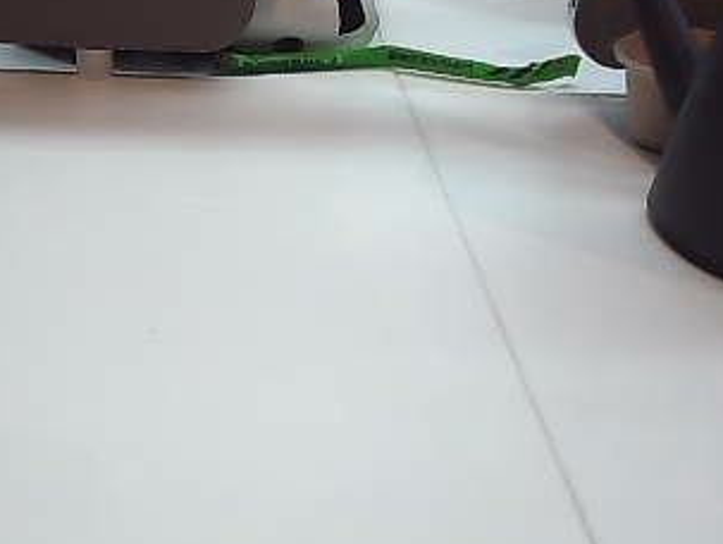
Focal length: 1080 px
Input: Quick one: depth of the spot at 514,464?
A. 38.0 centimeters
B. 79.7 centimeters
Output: A.
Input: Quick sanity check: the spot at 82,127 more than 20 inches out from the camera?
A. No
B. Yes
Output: B.
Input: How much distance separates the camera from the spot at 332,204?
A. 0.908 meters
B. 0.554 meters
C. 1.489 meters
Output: B.
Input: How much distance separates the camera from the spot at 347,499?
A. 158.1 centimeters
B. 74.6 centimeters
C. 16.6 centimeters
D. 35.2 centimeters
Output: D.
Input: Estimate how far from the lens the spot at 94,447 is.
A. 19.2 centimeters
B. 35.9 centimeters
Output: B.
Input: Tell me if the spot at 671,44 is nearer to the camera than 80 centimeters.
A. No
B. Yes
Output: B.
